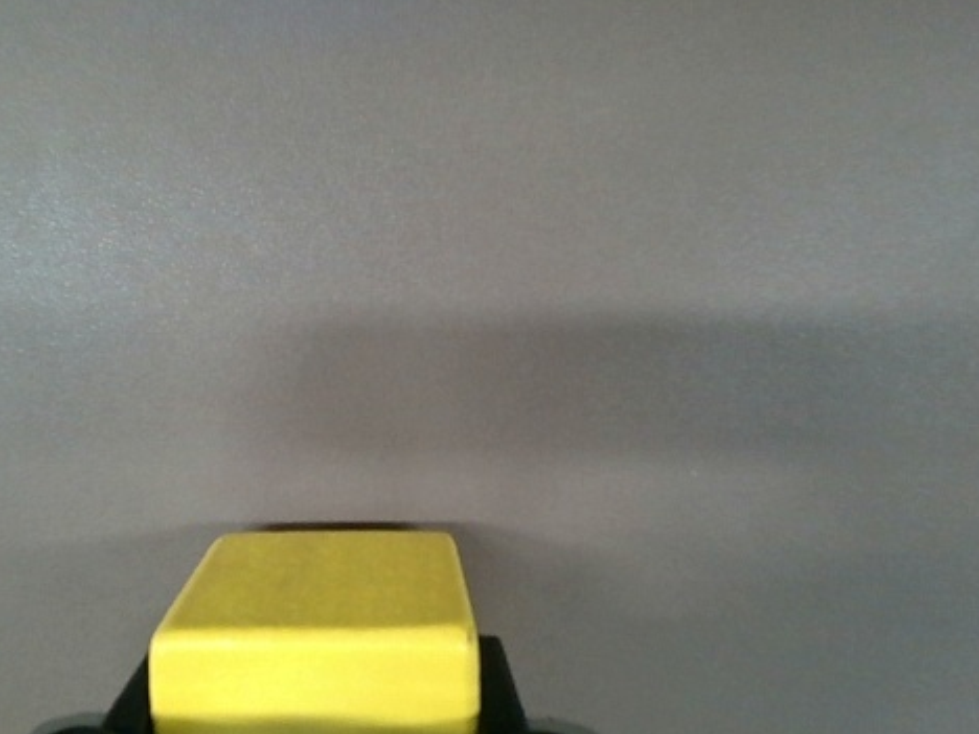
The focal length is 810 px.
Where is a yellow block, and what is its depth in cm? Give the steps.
Position in the image: (314, 659)
Edge pixels: (153, 707), (477, 707)
Size in the image = 477 - 153 = 324 px
Real size ≈ 4.8 cm
Depth = focal length · real size / size in the image = 810 · 4.8 / 324 = 12.0 cm
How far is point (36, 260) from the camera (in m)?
0.170
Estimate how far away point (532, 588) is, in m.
0.175
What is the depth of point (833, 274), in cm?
16.6
